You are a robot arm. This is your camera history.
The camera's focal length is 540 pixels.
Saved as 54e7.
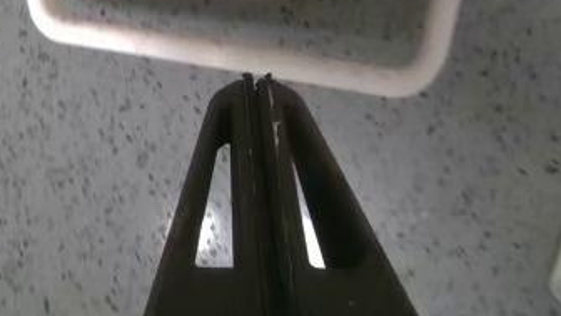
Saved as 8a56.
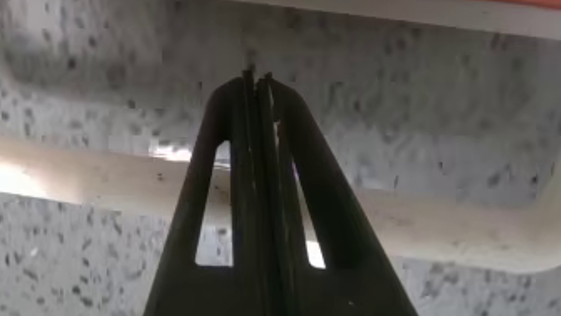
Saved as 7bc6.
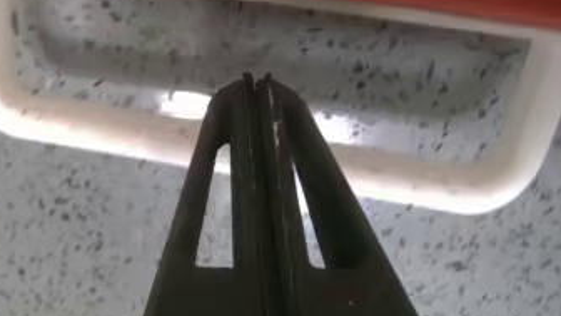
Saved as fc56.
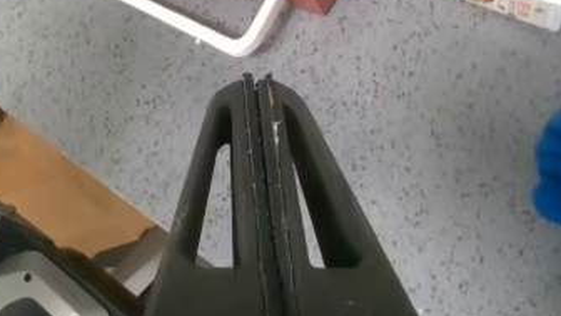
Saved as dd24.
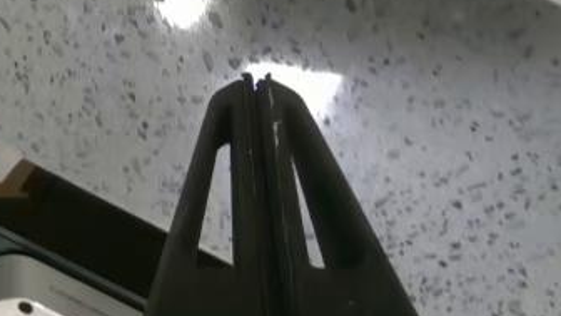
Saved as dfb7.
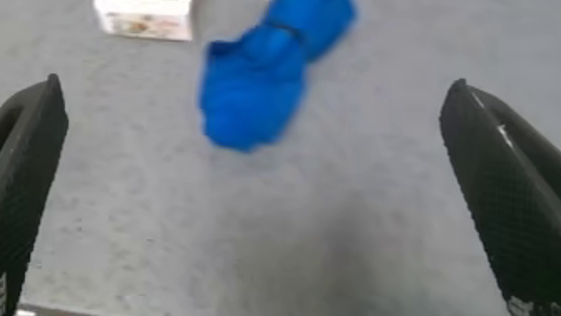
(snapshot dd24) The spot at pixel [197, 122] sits 17.2 cm from the camera.
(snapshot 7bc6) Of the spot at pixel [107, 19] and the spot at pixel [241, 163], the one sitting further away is the spot at pixel [107, 19].
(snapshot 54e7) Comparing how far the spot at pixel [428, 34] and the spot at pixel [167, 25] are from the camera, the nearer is the spot at pixel [428, 34].
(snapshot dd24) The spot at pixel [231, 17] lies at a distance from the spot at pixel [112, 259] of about 18.1 cm.
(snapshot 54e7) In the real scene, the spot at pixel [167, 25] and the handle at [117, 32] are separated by 4.4 cm, point to point.
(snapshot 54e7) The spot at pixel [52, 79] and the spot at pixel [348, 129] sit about 13.3 cm from each other.
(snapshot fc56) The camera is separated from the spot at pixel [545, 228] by 31.9 cm.
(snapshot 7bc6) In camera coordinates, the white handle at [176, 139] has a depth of 16.1 cm.
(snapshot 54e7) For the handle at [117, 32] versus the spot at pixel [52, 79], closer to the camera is the handle at [117, 32].
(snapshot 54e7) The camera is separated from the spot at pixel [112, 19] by 22.7 cm.
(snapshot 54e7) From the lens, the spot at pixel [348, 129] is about 23.4 cm away.
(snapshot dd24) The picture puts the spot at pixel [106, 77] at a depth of 16.7 cm.
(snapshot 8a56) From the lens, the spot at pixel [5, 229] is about 16.1 cm away.
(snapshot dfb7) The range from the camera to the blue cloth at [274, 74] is 38.3 cm.
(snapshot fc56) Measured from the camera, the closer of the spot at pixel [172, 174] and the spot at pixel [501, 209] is the spot at pixel [501, 209].
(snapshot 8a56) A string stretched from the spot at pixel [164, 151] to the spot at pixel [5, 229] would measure 5.8 cm.
